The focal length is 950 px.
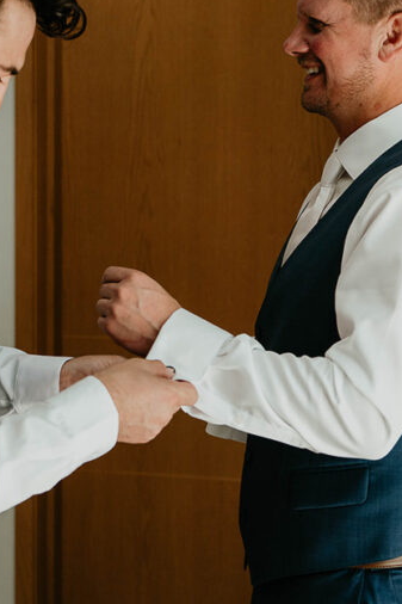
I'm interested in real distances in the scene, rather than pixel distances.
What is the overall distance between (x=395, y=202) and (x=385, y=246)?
2.8 inches

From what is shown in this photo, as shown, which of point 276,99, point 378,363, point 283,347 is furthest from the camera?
point 276,99

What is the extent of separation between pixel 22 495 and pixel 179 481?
1321 mm

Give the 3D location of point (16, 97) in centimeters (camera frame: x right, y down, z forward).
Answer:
(-44, -48, 220)

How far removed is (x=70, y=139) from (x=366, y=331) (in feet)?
4.22

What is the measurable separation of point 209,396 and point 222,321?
996 millimetres

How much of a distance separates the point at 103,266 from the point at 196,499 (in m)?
0.62

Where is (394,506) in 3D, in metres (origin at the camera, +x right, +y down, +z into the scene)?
(0.28, 0.29, 1.39)

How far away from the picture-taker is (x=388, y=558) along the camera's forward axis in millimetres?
1375

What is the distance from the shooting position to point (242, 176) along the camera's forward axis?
2.28 meters

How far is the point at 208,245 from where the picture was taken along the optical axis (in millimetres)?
2311

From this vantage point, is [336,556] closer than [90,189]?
Yes

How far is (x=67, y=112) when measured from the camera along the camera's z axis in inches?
91.5

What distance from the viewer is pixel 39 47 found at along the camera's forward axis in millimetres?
2200

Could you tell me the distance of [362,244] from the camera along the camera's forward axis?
131 centimetres

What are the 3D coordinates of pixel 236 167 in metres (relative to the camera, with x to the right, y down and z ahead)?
(0.09, -0.32, 2.28)

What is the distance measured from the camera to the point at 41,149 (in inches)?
88.7

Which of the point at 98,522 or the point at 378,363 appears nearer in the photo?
the point at 378,363

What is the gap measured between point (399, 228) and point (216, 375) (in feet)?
1.05

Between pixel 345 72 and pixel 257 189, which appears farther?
pixel 257 189

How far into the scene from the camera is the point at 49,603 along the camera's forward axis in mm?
2417

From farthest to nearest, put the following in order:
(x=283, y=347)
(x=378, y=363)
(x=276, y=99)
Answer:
1. (x=276, y=99)
2. (x=283, y=347)
3. (x=378, y=363)

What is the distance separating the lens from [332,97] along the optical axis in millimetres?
1520
